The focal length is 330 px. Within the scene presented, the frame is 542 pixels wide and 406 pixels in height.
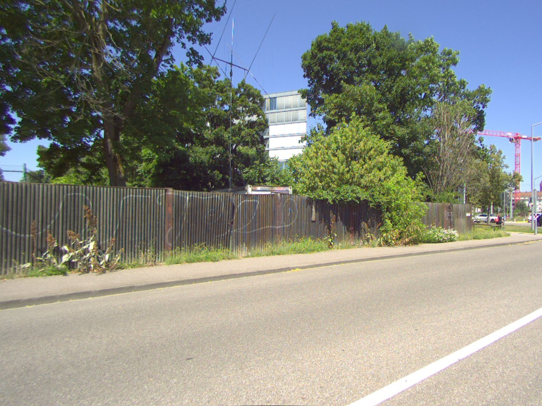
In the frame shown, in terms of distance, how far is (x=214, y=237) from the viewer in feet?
34.1

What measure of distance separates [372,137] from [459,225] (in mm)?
7701

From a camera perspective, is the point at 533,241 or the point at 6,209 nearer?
the point at 6,209

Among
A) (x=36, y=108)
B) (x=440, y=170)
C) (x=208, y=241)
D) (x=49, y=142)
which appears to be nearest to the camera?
(x=208, y=241)

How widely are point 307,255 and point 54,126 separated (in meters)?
12.3

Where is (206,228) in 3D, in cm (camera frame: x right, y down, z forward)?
(-199, 76, 1030)

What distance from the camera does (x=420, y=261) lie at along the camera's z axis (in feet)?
33.1

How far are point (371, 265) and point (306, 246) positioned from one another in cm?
295

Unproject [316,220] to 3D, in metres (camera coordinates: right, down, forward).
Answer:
(1.81, 0.68, 13.17)

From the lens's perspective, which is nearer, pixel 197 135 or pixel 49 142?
pixel 49 142

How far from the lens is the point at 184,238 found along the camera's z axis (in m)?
9.90

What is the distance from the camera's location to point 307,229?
42.3ft

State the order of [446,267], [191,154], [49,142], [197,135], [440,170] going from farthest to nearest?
[197,135] > [191,154] > [440,170] > [49,142] > [446,267]

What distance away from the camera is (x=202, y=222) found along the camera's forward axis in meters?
10.2

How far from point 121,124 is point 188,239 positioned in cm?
1223

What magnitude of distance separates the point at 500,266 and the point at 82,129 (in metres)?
16.6

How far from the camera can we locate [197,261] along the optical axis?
30.8 ft

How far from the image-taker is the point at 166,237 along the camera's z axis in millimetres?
9623

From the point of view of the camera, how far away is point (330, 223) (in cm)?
1330

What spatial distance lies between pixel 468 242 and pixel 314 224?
8017mm

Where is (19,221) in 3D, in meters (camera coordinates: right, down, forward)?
(-5.75, 0.42, 7.69)

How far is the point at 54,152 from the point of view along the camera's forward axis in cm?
1772

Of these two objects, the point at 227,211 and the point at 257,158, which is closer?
the point at 227,211
